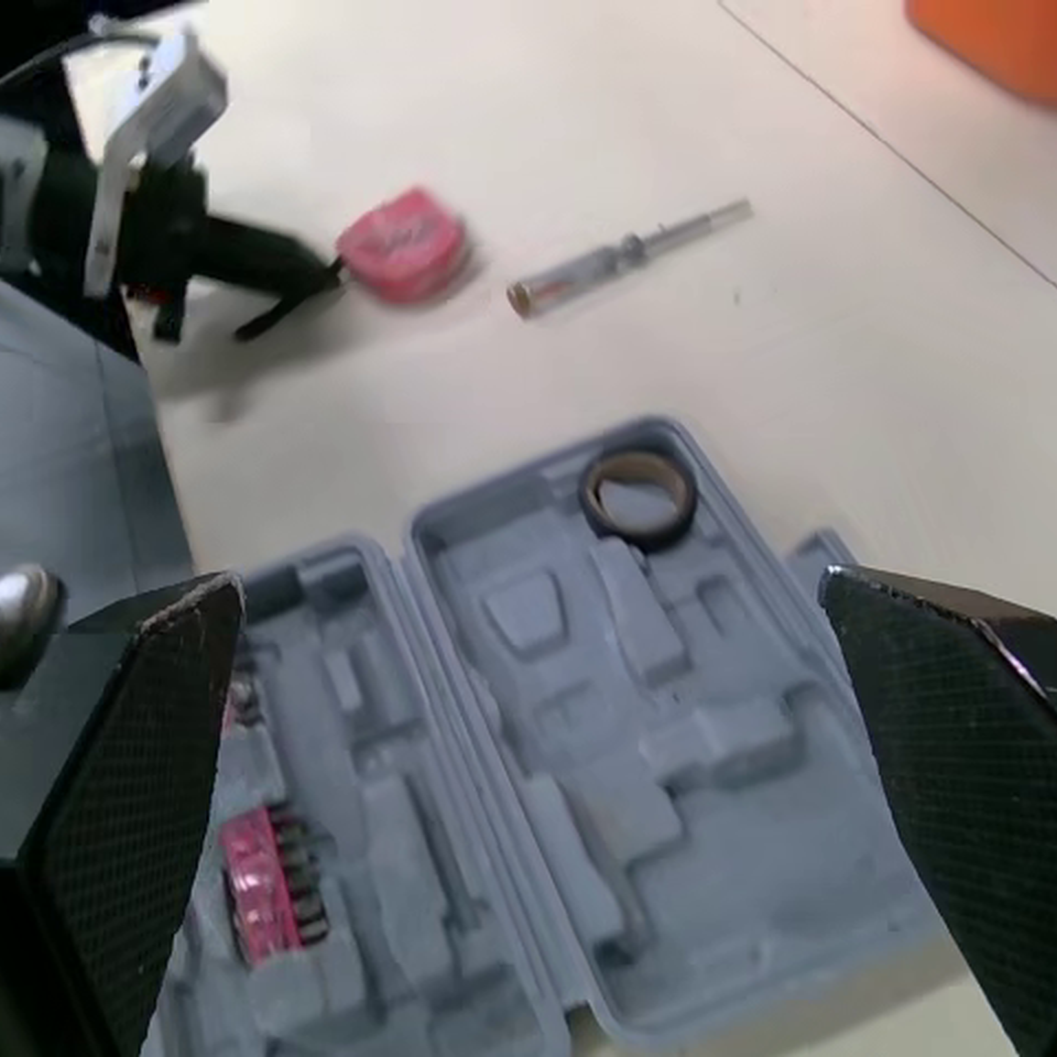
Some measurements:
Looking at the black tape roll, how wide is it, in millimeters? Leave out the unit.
45

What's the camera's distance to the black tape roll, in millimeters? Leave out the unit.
347

